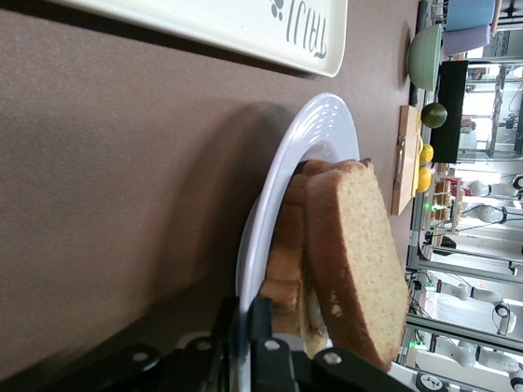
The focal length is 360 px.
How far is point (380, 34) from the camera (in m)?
0.49
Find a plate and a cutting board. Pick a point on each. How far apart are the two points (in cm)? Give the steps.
Plate: pixel (322, 133), depth ≈ 22.1 cm
Cutting board: pixel (409, 146), depth ≈ 82.5 cm
Difference in the image plane ≈ 29.7 cm
Depth difference = 82.5 - 22.1 = 60.4 cm
Distance = √(difference in the image plane² + depth difference²) = √(29.7² + 60.4²) = 67.3 cm
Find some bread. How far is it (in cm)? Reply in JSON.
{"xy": [362, 290], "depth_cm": 16.0}
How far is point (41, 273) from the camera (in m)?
0.10
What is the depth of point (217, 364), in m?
0.11
